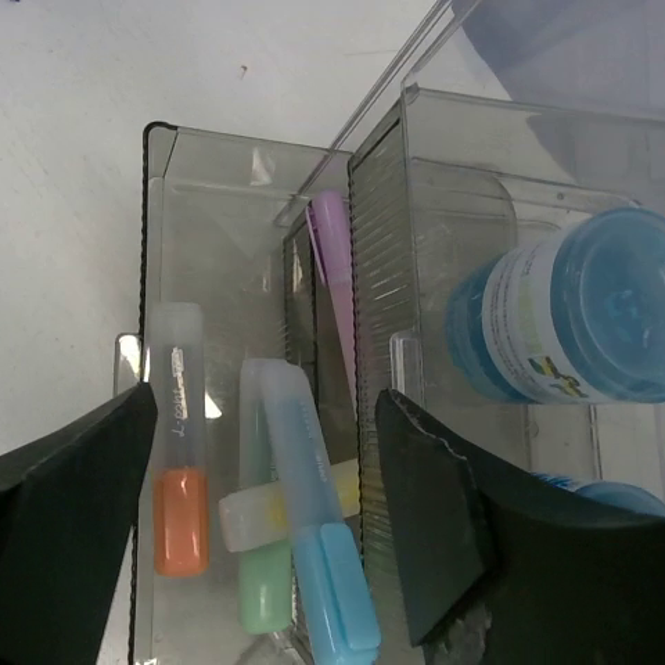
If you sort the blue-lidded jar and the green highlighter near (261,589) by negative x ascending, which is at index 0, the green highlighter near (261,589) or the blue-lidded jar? The blue-lidded jar.
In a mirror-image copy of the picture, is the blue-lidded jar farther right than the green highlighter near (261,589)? No.
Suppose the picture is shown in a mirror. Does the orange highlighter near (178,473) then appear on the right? Yes.
